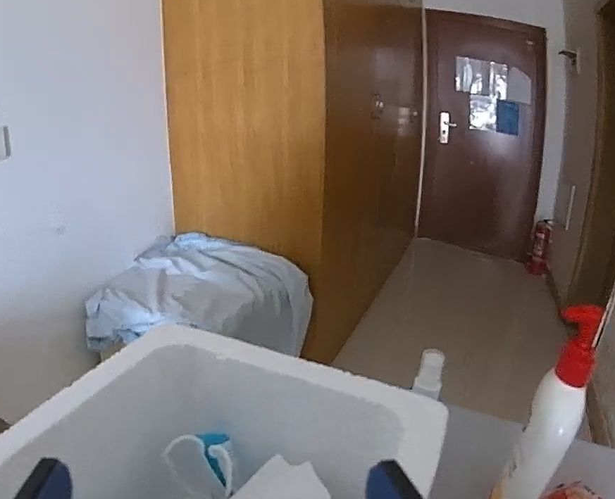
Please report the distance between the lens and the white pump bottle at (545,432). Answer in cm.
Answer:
24.6 cm, roughly.
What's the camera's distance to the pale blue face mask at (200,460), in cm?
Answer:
Its depth is about 22.1 cm.
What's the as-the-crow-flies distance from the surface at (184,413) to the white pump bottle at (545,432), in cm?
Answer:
I get 24.5 cm.
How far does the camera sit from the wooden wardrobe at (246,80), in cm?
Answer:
Somewhere near 133.0 cm.
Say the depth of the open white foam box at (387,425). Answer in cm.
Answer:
Roughly 19.6 cm.
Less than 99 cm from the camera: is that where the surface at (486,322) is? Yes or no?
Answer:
no
